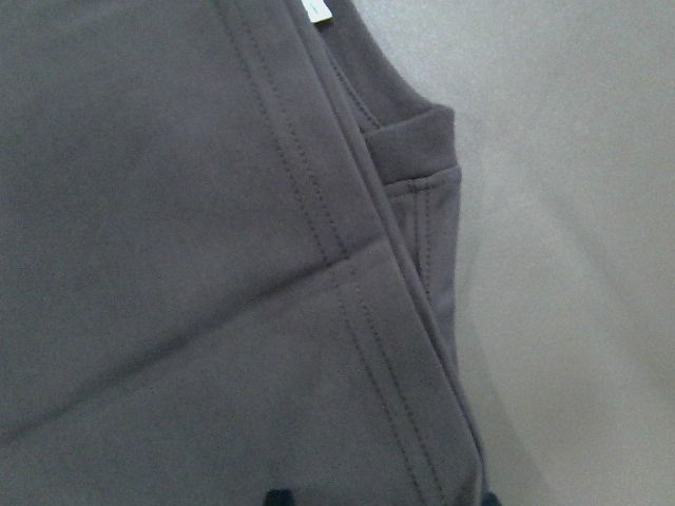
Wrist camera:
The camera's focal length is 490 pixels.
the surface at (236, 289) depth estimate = 0.151 m
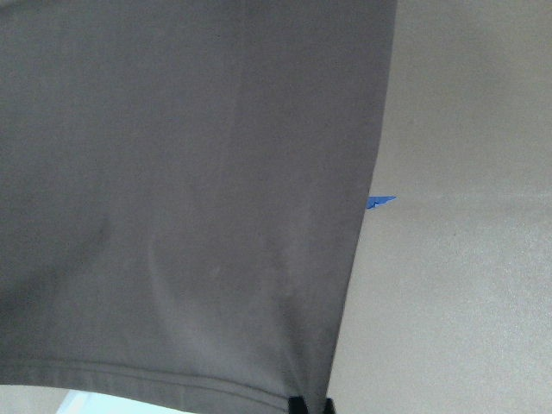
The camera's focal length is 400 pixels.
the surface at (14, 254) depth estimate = 0.317 m
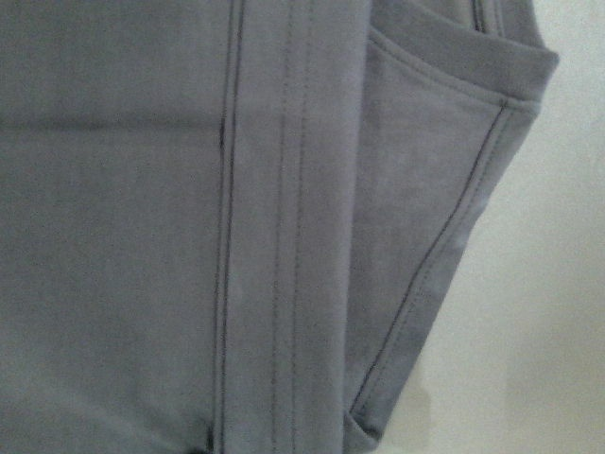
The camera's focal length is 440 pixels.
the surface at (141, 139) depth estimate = 0.128 m
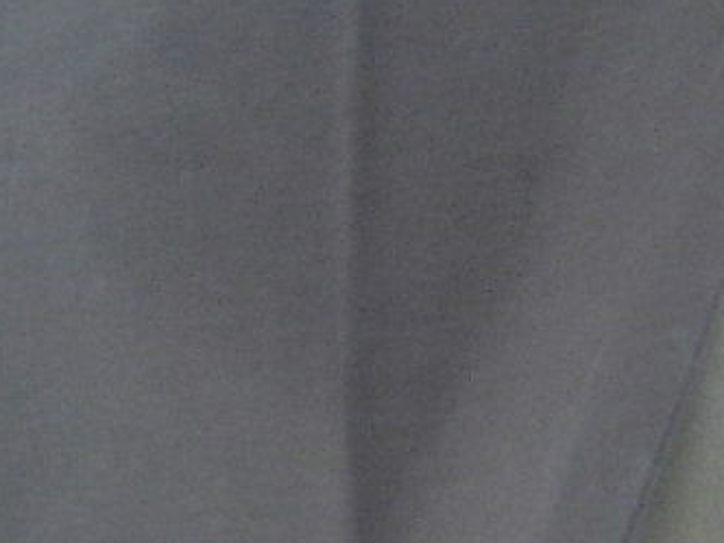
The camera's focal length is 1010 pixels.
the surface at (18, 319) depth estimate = 0.271 m
